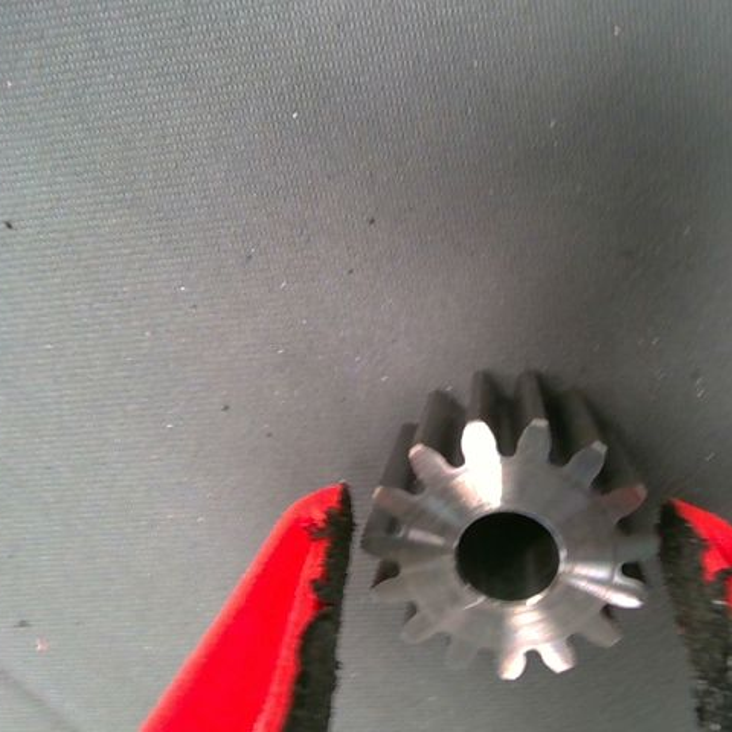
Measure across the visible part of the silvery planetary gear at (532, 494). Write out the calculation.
Actual size ≈ 4.6 cm
Edge pixels: (454, 665), (578, 396)
Size in pixels = √((578 - 454)² + (665 - 396)²) = 296 px
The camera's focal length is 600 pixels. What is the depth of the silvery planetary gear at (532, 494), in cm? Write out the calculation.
Distance from the camera = focal length · actual size / size in pixels = 600 · 4.6 / 296 = 9.3 cm
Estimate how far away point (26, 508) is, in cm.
11.6
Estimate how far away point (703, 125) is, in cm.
9.0
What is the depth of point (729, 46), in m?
0.087
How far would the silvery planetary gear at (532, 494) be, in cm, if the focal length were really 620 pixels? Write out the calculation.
Distance from the camera = focal length · actual size / size in pixels = 620 · 4.6 / 296 = 9.6 cm
